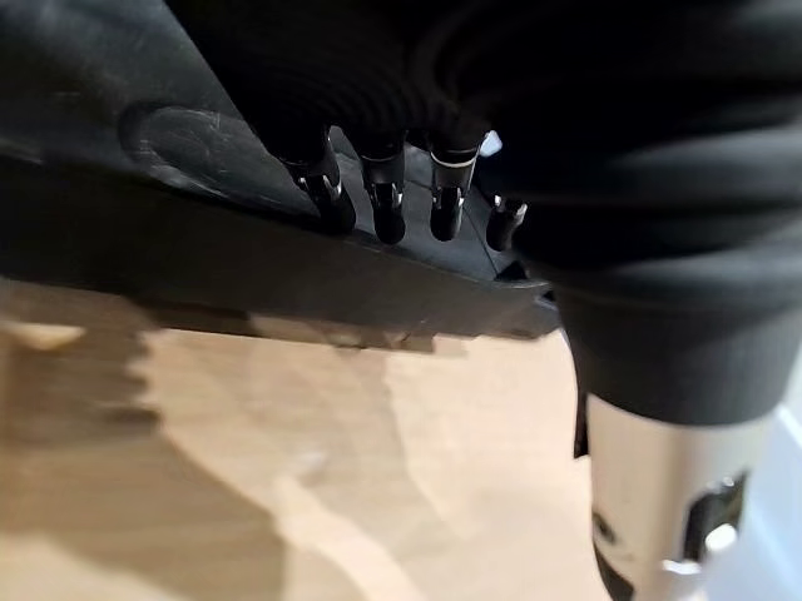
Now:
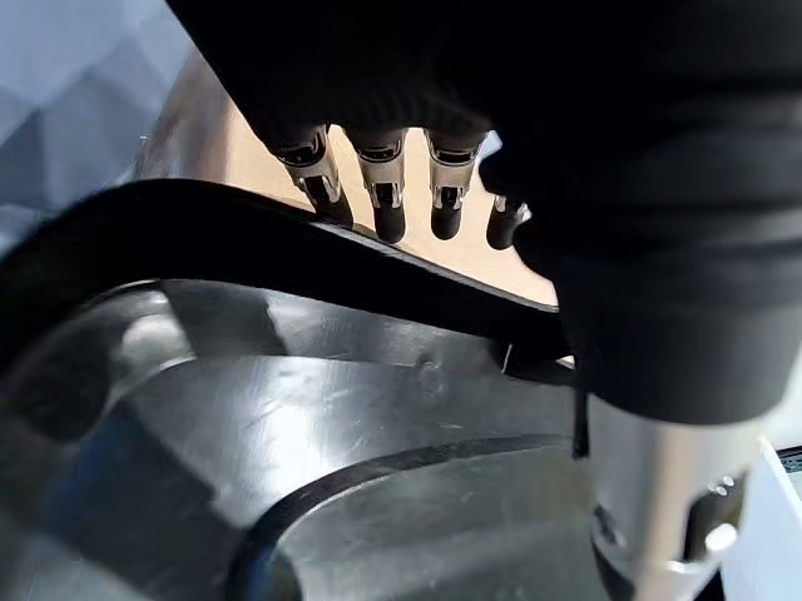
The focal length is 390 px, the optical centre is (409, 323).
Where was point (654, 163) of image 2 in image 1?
on the gripper
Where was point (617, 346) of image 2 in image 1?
on the gripper
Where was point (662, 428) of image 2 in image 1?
on the gripper
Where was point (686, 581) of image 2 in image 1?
on the gripper
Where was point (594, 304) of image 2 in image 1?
on the gripper
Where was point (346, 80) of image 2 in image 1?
on the gripper
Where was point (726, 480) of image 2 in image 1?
on the gripper
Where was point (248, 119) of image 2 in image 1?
on the gripper
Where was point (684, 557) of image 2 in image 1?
on the gripper
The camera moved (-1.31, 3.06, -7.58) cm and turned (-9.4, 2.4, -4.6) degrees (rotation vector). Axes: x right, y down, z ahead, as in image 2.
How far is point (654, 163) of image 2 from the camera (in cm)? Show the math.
Same point in image 1: it moves with the camera, so can't triangulate
Estimated depth ≈ 4.8 cm
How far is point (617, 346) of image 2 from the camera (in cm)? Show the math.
Same point in image 1: it moves with the camera, so can't triangulate
Estimated depth ≈ 6.0 cm
